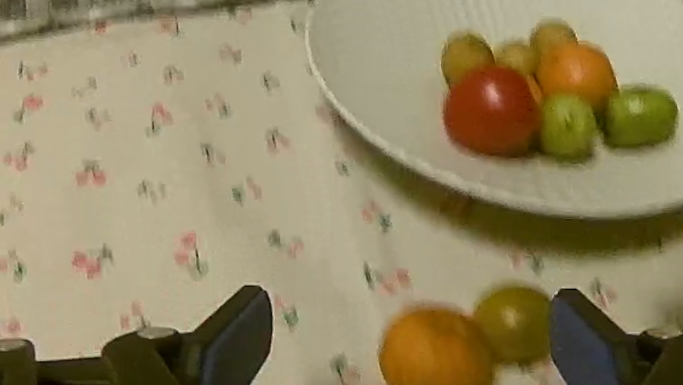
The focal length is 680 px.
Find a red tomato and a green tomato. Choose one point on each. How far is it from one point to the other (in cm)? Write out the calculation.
Red tomato: at (492, 115), depth ≈ 26.7 cm
Green tomato: at (639, 111), depth ≈ 28.1 cm
Difference in the image plane ≈ 6.6 cm
Depth difference = 28.1 - 26.7 = 1.4 cm
Straight-line distance = sqrt(difference in the image plane^2 + depth difference^2) = sqrt(6.6^2 + 1.4^2) = 6.7 cm
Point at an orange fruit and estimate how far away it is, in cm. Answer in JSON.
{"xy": [437, 365], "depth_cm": 19.9}
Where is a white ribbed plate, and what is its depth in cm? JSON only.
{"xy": [382, 21], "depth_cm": 33.6}
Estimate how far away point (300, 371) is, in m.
0.219
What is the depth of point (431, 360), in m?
0.200
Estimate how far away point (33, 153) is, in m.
0.278
